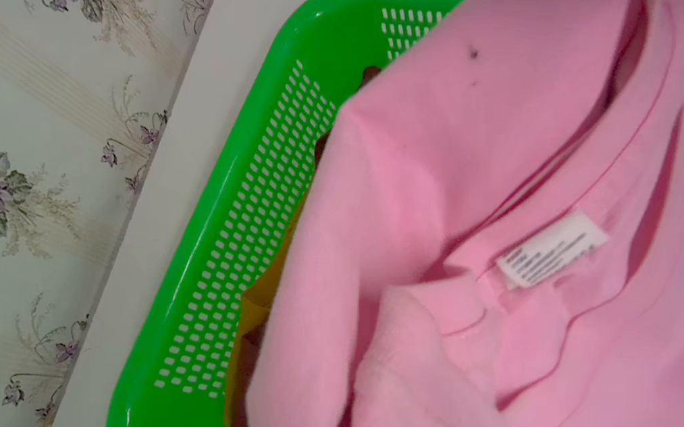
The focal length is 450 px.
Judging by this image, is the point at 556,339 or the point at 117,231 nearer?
the point at 556,339

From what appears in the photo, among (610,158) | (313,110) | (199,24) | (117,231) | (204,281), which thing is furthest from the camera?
(199,24)

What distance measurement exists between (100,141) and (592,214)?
473 mm

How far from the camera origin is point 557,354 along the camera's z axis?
15.5cm

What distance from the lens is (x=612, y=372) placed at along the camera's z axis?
6.62 inches

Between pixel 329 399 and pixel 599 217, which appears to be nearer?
pixel 329 399

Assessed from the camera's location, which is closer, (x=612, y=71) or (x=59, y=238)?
(x=612, y=71)

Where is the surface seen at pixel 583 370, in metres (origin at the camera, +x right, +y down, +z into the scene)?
(0.088, 0.054, 0.160)

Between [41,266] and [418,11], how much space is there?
392 millimetres

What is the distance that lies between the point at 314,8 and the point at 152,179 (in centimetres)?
25.1

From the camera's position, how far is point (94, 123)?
472mm

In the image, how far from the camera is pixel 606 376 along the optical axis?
0.17 m

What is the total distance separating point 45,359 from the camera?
17.06 inches

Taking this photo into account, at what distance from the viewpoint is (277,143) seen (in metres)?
0.35

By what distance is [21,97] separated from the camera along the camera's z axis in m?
0.41

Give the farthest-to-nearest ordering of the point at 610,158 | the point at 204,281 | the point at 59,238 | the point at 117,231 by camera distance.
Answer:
the point at 117,231 > the point at 59,238 > the point at 204,281 > the point at 610,158

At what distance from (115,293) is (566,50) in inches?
17.28

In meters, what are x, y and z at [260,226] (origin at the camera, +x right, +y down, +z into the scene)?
(-0.062, 0.011, 0.351)

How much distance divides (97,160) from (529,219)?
458 millimetres

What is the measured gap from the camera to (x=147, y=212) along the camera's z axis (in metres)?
0.47

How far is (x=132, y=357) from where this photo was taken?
0.948 feet

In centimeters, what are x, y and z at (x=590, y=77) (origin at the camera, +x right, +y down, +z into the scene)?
(7.6, -3.8, 13.9)

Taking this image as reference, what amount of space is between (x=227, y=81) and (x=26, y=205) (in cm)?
22.1
